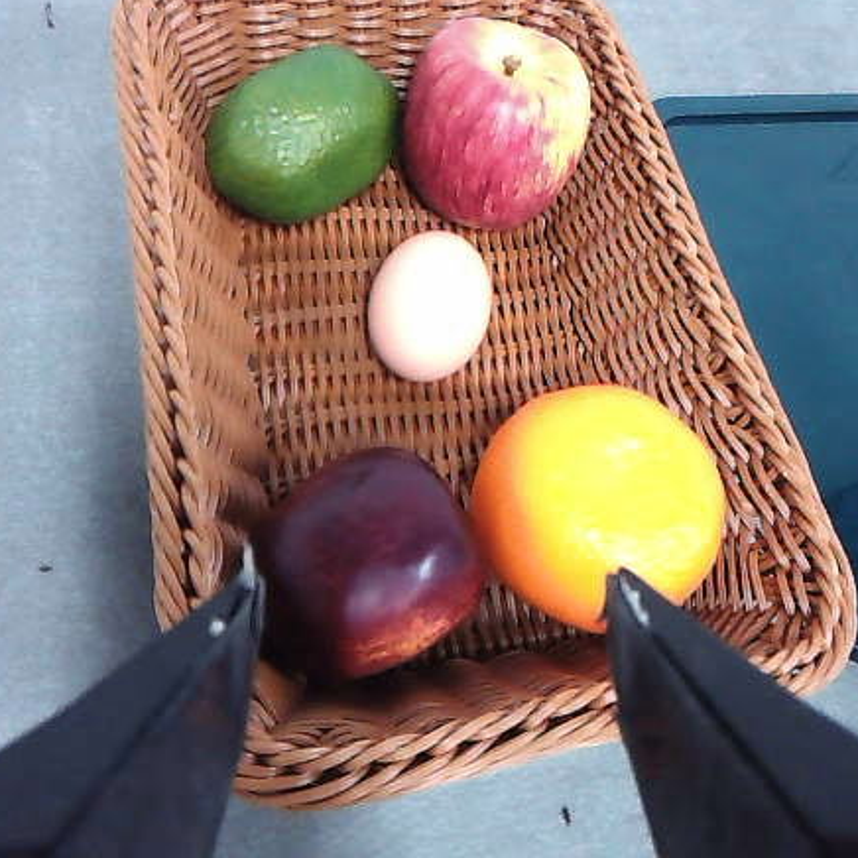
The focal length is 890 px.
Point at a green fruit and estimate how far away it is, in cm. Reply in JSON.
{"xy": [302, 134], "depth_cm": 31.3}
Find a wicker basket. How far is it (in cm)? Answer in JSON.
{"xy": [266, 386], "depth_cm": 32.0}
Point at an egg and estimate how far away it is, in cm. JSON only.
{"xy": [431, 286], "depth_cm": 30.8}
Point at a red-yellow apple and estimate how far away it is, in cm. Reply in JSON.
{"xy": [498, 115], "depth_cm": 31.6}
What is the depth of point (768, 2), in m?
0.505
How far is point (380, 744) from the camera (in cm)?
21.8
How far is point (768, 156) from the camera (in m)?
0.438
